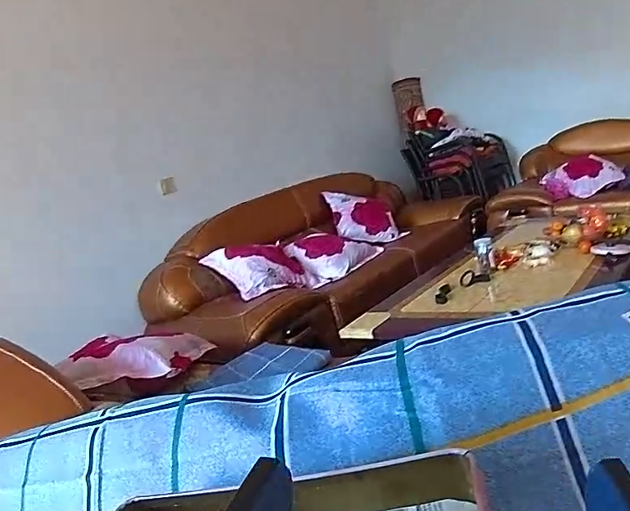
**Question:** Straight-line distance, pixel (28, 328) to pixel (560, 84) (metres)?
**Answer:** 4.023 metres

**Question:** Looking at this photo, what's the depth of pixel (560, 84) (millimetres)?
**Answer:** 3602 millimetres

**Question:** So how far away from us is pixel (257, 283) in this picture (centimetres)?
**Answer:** 226.2 centimetres

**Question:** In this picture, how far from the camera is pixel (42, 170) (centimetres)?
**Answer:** 226.9 centimetres

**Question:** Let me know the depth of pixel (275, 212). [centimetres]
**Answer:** 299.4 centimetres

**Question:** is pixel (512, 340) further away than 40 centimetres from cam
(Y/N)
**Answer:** N

